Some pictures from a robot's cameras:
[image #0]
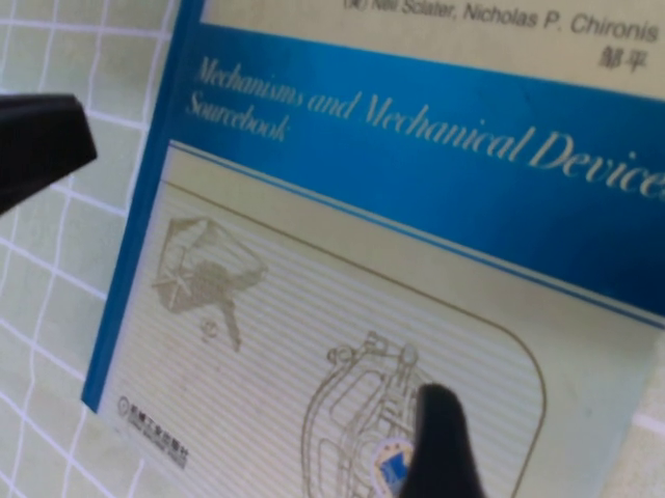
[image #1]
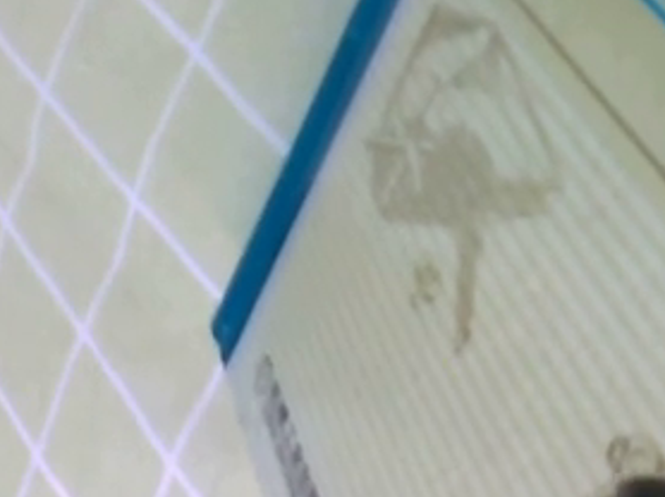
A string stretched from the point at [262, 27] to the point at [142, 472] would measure 4.2 in.
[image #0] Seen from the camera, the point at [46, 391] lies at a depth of 12.3 in.
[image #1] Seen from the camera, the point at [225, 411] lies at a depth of 12.4 in.
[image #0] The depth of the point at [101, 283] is 11.5 in.
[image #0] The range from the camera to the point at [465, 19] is 6.4 in.
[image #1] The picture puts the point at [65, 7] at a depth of 14.4 in.
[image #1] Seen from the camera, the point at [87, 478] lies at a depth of 14.1 in.
